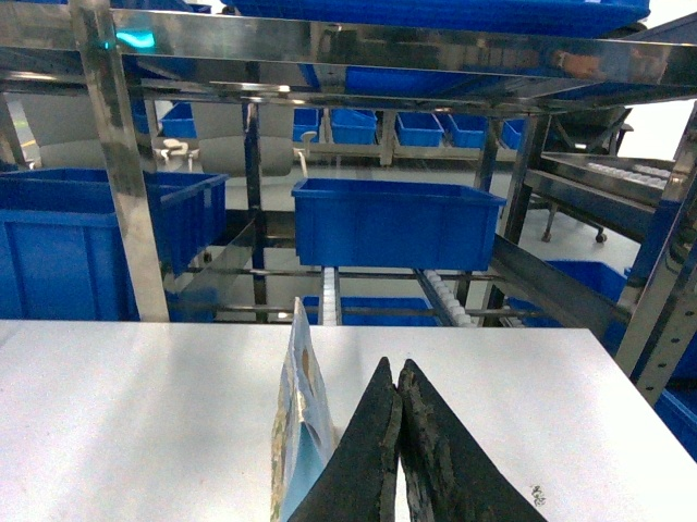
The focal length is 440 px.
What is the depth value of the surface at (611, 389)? 49.4cm
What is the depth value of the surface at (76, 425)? 41.8cm
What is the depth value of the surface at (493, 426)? 43.8cm
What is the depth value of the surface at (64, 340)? 51.9cm
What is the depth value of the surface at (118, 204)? 48.1cm
